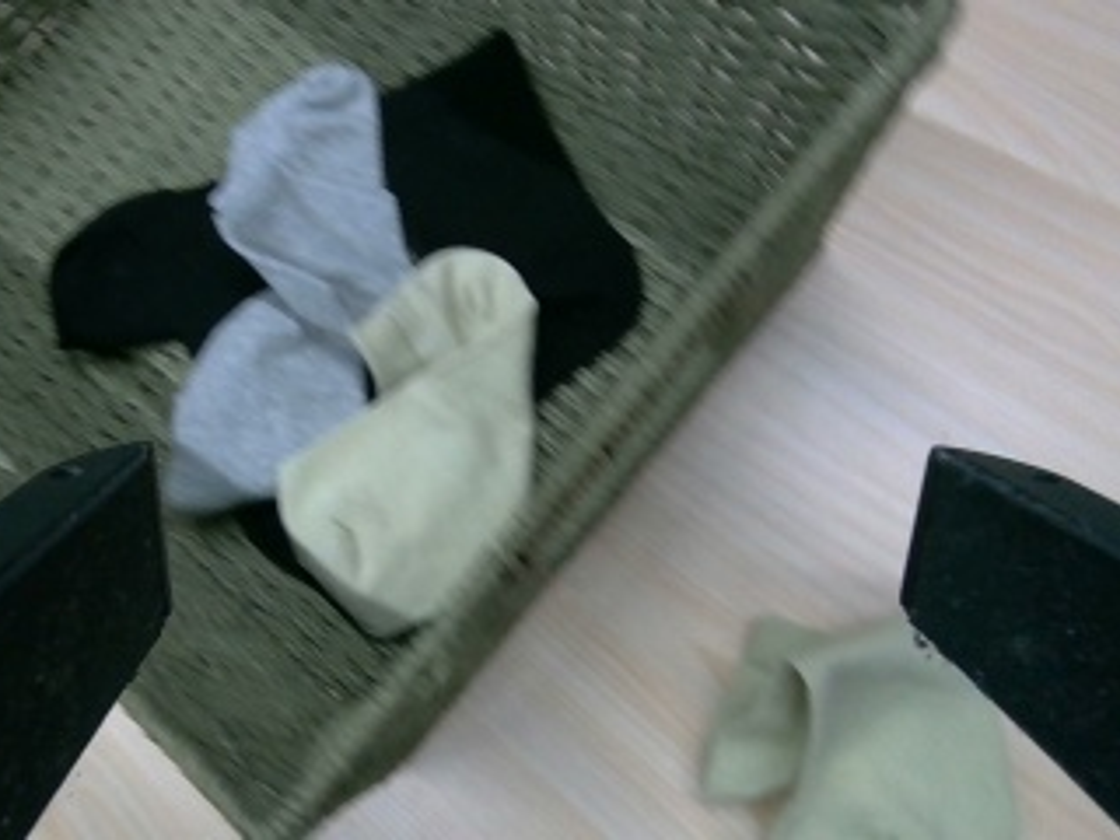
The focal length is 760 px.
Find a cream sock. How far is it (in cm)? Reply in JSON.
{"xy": [407, 491], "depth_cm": 27.4}
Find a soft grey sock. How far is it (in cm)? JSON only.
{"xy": [302, 204], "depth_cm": 30.8}
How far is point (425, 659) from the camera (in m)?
0.16
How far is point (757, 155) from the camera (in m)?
0.27
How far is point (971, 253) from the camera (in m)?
0.28
